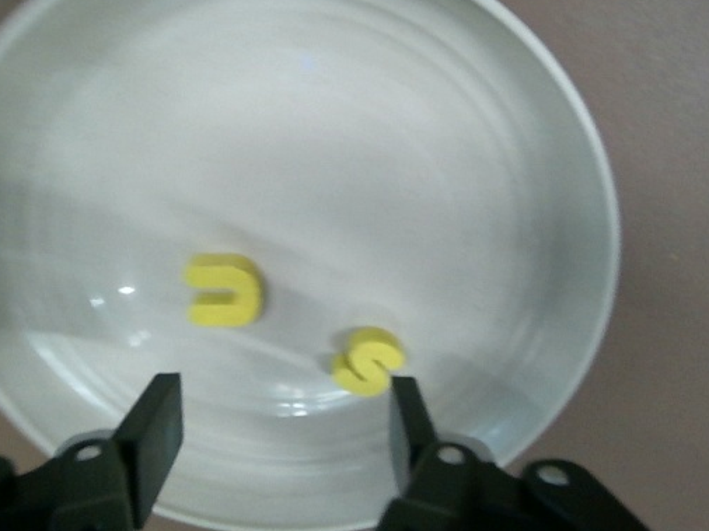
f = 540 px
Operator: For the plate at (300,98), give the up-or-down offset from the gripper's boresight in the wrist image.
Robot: up: 9.1 centimeters
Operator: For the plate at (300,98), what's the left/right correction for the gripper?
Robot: right: 0.4 centimeters
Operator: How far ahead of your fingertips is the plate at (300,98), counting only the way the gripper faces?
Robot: approx. 0.5 centimeters
